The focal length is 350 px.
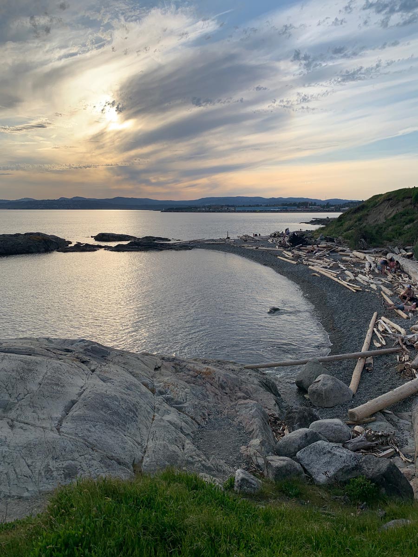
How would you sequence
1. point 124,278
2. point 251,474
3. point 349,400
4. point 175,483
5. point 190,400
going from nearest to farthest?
point 175,483, point 251,474, point 190,400, point 349,400, point 124,278

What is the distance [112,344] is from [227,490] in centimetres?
1518

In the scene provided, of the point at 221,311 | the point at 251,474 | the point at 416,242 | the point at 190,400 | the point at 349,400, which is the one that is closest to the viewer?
the point at 251,474

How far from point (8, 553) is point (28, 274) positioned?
46486 millimetres

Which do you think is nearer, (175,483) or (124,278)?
(175,483)

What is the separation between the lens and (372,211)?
183 feet

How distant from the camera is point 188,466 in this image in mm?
7547

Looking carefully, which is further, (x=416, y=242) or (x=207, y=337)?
(x=416, y=242)

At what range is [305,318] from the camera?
25.4m

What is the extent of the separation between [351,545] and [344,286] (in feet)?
93.1

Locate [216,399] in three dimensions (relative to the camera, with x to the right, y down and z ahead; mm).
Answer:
(242, 4066, 11695)

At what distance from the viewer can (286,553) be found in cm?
443

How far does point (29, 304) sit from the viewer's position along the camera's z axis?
3003cm

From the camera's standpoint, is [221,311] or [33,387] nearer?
[33,387]

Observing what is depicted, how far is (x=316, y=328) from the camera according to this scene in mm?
23125

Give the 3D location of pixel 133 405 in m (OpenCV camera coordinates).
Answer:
(-1.93, 3.27, 8.96)

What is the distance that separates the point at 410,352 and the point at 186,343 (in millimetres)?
11583

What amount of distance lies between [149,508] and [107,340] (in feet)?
57.2

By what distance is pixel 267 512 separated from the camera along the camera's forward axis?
540cm

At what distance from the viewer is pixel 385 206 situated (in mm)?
53781

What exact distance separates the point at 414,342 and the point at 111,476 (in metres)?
15.1

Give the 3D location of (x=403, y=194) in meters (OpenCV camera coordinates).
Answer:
(29.29, -12.60, 52.31)

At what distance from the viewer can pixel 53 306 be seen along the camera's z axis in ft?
97.8
